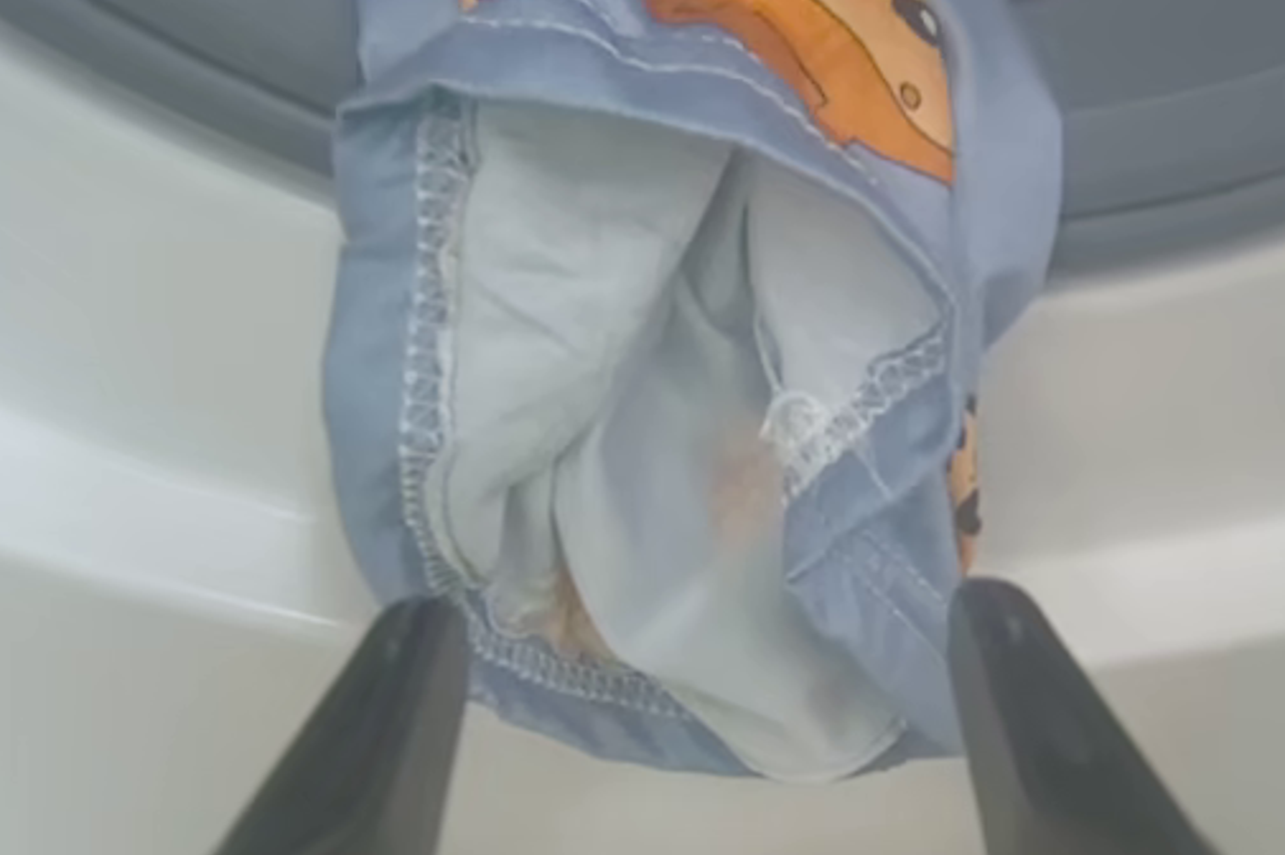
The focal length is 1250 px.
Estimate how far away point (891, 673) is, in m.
0.179
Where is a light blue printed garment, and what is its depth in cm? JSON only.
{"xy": [693, 123], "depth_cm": 13.6}
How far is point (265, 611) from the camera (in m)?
0.218
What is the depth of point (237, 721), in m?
0.243
